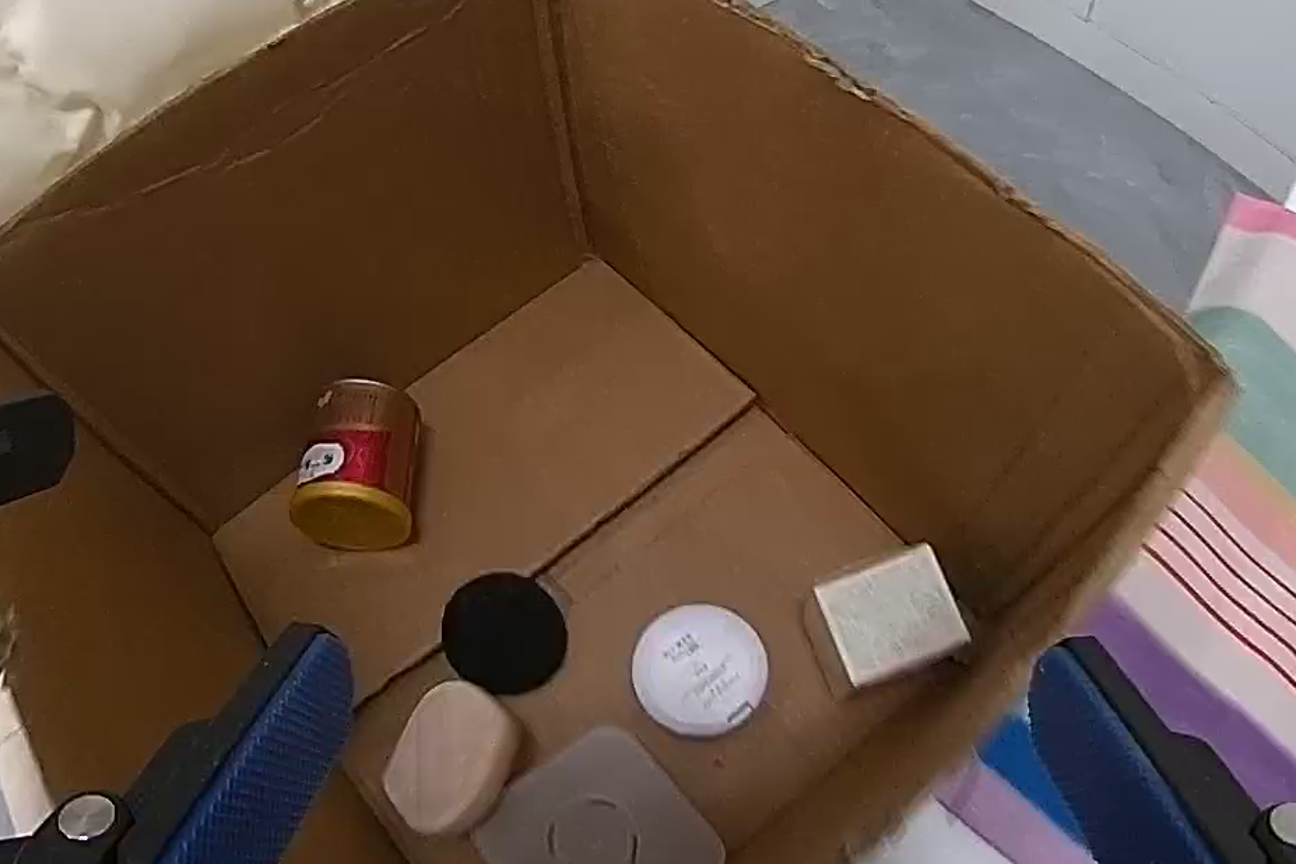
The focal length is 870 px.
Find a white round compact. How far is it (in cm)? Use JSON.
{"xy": [699, 670], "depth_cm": 34.7}
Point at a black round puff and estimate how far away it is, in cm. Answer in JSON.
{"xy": [504, 628], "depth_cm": 36.1}
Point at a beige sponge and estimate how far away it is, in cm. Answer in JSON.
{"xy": [448, 757], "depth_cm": 31.1}
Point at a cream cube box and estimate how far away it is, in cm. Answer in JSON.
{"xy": [888, 614], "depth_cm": 32.0}
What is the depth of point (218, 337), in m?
0.33
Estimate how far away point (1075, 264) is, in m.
0.21
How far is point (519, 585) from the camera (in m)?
0.37
